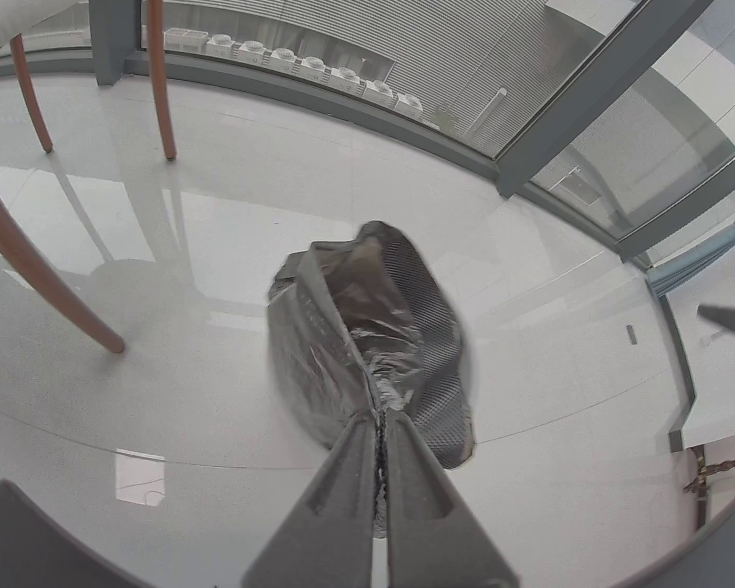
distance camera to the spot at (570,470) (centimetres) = 55.7
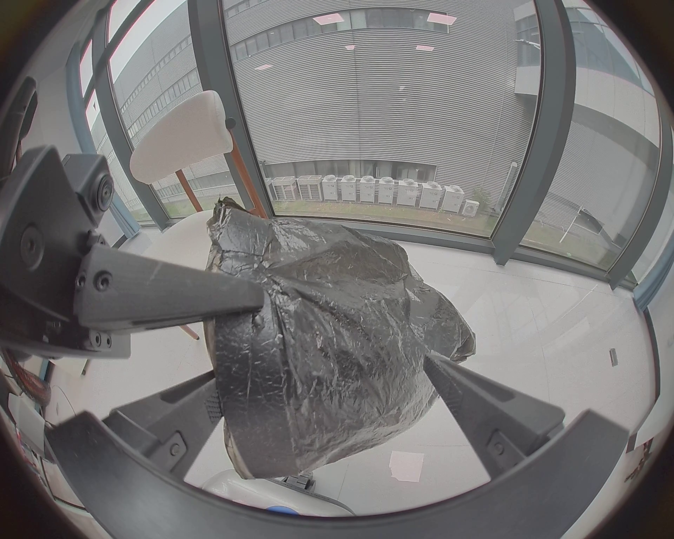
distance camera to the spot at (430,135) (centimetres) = 61.5
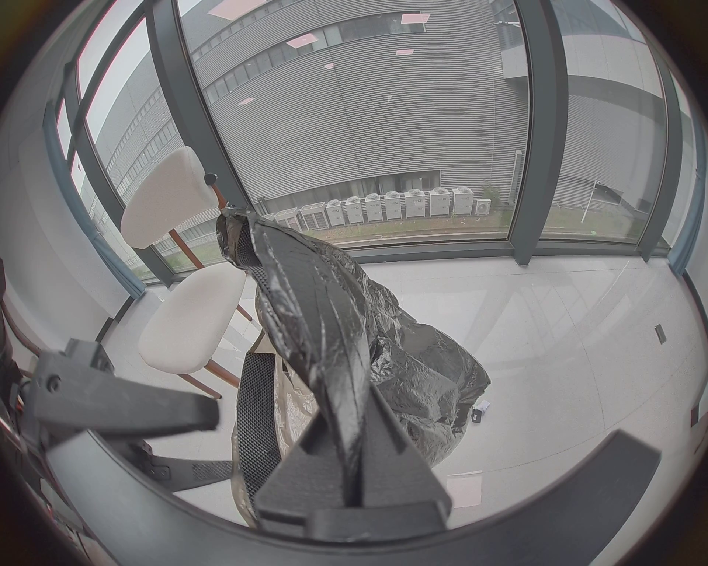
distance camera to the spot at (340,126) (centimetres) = 63.5
